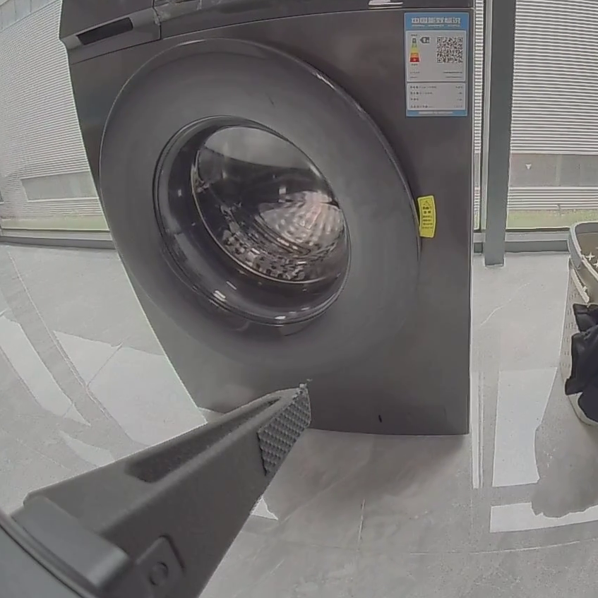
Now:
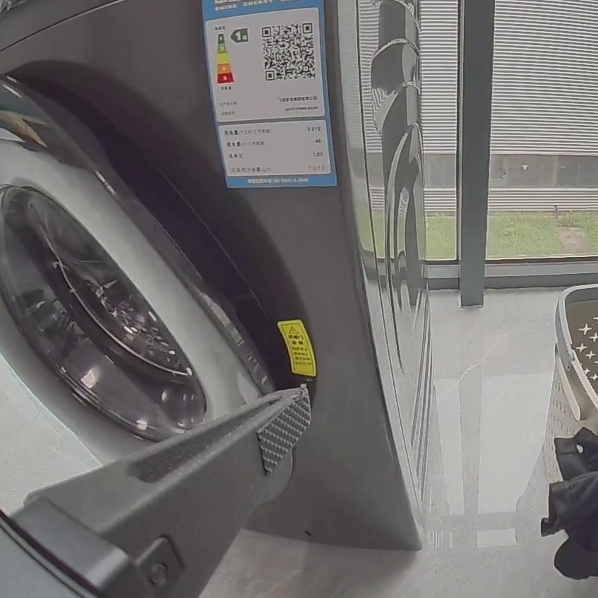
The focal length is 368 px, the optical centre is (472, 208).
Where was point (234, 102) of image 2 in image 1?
[418, 72]
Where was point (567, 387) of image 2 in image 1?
[578, 284]
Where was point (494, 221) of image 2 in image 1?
[511, 195]
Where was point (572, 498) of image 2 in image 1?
[587, 342]
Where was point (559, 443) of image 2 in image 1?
[577, 309]
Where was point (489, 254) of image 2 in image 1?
[509, 225]
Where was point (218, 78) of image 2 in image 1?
[410, 59]
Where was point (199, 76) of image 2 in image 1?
[399, 57]
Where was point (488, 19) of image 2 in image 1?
[510, 28]
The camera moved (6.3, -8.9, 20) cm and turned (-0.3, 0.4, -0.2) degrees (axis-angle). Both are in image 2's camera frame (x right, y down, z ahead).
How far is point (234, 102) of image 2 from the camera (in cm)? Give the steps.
Match in image 1: (418, 72)
Lens distortion: too large to triangulate
Depth ≈ 16.4 cm
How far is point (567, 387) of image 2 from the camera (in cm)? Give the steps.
Match in image 1: (578, 284)
Lens distortion: too large to triangulate
Depth ≈ 41.2 cm
